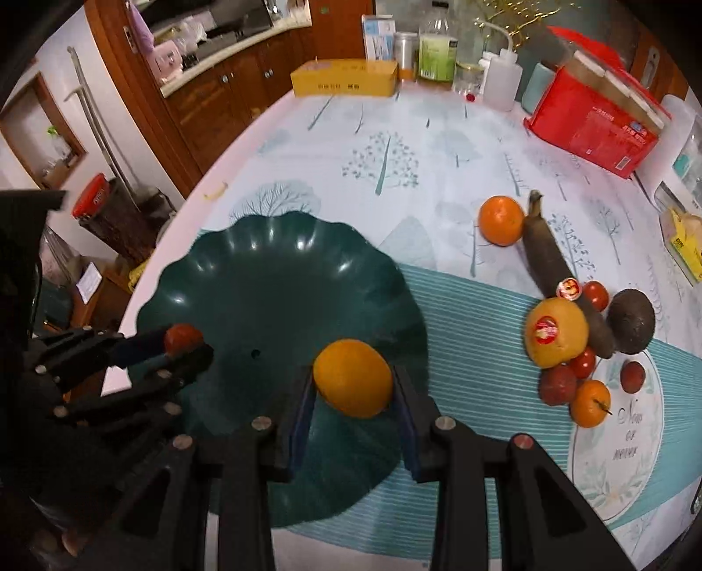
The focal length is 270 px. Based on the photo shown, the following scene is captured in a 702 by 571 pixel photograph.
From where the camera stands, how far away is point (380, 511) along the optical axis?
143mm

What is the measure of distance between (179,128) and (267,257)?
105.9 cm

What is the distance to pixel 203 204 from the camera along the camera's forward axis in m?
0.27

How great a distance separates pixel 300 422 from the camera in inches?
3.12

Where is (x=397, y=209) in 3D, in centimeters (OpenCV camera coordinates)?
(4.3, -8.9, 24.3)

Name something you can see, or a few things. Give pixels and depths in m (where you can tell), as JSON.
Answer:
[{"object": "stickered yellow fruit", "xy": [556, 332], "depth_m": 0.144}, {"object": "small red tomato", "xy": [183, 336], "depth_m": 0.147}, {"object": "dark green scalloped bowl", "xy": [272, 281], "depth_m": 0.209}, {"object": "red box", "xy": [601, 128]}, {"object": "yellow pack", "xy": [682, 246]}, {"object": "avocado", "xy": [632, 321]}]

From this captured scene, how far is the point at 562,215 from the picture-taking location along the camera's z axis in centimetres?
23.8

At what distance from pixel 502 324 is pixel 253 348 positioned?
19.6cm

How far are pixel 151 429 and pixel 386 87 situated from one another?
0.50 m

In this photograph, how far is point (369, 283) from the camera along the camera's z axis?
19.3 centimetres

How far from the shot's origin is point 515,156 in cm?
28.2

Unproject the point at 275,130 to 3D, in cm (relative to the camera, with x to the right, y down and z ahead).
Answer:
(-11.3, -25.2, 32.4)

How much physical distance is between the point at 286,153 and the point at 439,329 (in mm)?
276

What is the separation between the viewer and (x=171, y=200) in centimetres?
101.9

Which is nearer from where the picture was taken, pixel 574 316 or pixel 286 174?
pixel 574 316

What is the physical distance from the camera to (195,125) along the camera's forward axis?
33.72 inches

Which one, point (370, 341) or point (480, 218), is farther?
point (480, 218)

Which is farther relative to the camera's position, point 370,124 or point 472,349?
point 370,124
